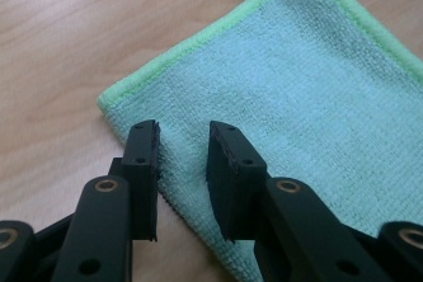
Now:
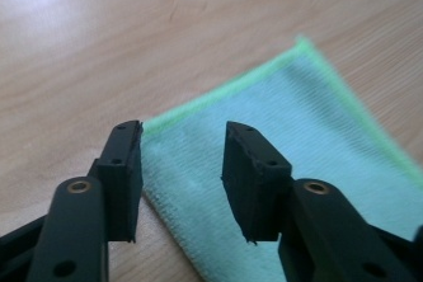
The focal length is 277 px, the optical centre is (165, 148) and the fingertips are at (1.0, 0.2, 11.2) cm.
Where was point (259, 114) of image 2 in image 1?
[257, 52]
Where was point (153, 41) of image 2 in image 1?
out of view
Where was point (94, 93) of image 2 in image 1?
[85, 27]
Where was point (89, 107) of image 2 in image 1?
[80, 43]
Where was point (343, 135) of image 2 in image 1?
[360, 62]
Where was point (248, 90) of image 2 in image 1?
[240, 26]
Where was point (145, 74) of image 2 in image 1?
[142, 5]
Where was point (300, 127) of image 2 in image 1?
[307, 61]
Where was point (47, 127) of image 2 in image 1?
[34, 66]
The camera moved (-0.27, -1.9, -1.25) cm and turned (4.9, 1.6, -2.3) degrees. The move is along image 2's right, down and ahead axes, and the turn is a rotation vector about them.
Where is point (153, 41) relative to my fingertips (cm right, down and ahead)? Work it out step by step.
Match in image 1: out of view, so can't triangulate
Depth by eye ≈ 17.3 cm
Right of the camera = (x - centre x) × depth / focal length = (153 - 165) × 17.3 / 277 = -0.7 cm
Down from the camera = (y - centre y) × depth / focal length = (41 - 148) × 17.3 / 277 = -6.7 cm
Offset = (right, down, depth) - fingertips = (-0.7, -6.7, 17.3) - (1.0, 0.2, 11.2) = (-1.7, -6.9, 6.1) cm
Between the fingers? no
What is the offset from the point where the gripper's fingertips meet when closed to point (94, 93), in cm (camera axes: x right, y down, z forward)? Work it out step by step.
Match in image 1: (85, 27)
Lens distortion: small
Without the rotation = (85, 27) rotated by (-4.9, -1.6, 2.3) degrees = (84, 50)
Parallax in y = 50 - 93 = -43 px
Pixels from centre = 50 - 148 = -98 px
Depth = (focal length × move down - pixels from centre × move ahead) / parallax = (277 × (-1.9) - (-98) × (-1.25)) / (-43) = (-526.3 - 122.5) / (-43) = -648.8 / (-43) = 15.1 cm
Right of the camera = (x - centre x) × depth / focal length = (94 - 165) × 15.1 / 277 = -3.9 cm
Down from the camera = (y - centre y) × depth / focal length = (93 - 148) × 15.1 / 277 = -3.0 cm
Offset = (right, down, depth) - fingertips = (-3.9, -3.0, 15.1) - (1.0, 0.2, 11.2) = (-4.9, -3.2, 3.9) cm
Between the fingers? no
